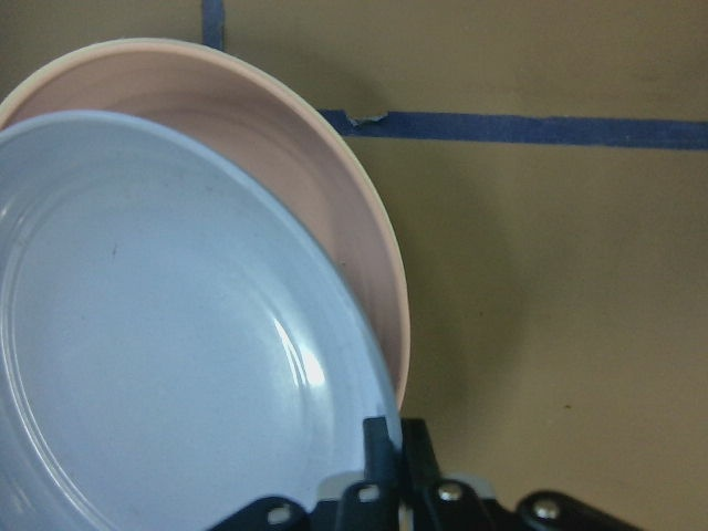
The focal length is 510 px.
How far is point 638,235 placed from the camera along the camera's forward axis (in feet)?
0.621

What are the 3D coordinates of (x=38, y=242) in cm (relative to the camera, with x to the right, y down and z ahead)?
(-11.5, -0.8, 18.5)

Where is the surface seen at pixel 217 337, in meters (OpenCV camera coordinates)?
(-0.047, 0.025, 0.176)

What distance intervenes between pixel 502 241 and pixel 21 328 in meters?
0.189

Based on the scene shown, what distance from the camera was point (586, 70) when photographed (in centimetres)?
18.0

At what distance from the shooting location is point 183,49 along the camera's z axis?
17.4 cm

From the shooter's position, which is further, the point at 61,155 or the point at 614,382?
the point at 614,382

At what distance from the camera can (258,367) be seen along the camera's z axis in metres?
0.176

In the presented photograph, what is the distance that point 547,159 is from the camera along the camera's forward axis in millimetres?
189

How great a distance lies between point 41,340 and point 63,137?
0.083 meters

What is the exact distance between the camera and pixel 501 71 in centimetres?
18.5

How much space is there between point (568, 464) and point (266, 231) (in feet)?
0.529

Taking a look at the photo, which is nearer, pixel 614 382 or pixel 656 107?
pixel 656 107

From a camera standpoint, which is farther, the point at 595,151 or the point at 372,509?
the point at 595,151

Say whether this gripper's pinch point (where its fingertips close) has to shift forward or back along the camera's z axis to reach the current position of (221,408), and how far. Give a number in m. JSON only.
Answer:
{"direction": "forward", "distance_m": 0.023}

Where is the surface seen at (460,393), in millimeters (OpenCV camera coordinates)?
(44, 54, 219)

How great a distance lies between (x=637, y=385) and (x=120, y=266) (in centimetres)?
20.0

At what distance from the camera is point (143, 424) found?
0.627ft

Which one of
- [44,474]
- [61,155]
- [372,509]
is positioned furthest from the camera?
[44,474]

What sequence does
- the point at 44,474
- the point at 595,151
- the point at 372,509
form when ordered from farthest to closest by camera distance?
the point at 44,474 → the point at 595,151 → the point at 372,509

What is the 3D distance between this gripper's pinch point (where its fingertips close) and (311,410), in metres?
0.034

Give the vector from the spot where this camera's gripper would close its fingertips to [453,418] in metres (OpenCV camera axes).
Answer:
(0.030, 0.009, 0.063)

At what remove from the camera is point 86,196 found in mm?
173

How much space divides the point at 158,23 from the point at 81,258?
0.100 meters

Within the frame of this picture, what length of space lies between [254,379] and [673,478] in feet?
0.571

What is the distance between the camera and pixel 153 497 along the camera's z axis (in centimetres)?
20.0

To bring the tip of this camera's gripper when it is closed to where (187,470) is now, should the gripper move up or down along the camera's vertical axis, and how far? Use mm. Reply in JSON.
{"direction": "down", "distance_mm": 19}
